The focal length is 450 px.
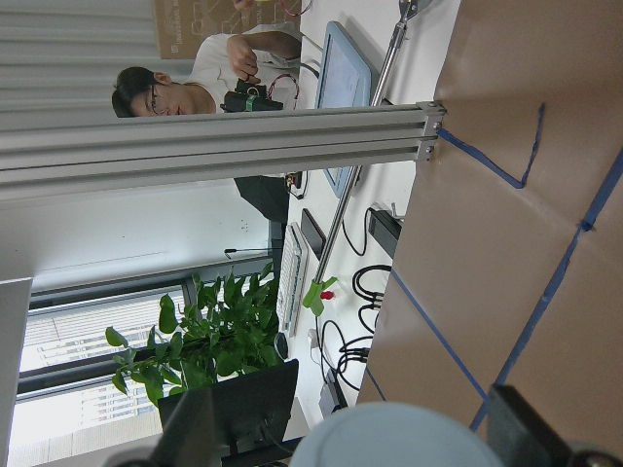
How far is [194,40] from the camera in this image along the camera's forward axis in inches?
102.55

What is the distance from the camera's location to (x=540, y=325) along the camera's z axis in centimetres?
43.8

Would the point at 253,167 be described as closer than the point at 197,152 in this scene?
No

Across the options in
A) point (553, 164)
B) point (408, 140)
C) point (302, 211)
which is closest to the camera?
point (553, 164)

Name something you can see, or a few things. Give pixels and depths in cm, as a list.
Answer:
- cup [389,438]: 11.6 cm
- person [243,69]: 127.7 cm

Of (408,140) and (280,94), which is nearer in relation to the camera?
(408,140)

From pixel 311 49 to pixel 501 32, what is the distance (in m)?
0.702

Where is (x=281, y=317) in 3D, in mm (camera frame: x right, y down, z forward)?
(-114, 302, 1626)

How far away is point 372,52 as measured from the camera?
2.632 ft

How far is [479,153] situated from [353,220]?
0.502 m

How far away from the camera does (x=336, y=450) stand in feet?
0.371

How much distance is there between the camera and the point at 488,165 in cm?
47.0

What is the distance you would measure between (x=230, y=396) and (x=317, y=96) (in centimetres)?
69.0

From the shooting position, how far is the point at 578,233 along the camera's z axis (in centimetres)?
38.4

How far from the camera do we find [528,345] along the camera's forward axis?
1.497 ft

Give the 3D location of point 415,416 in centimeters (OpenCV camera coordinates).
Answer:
(2.7, 4.9, 12.2)

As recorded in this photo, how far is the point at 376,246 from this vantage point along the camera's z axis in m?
0.895
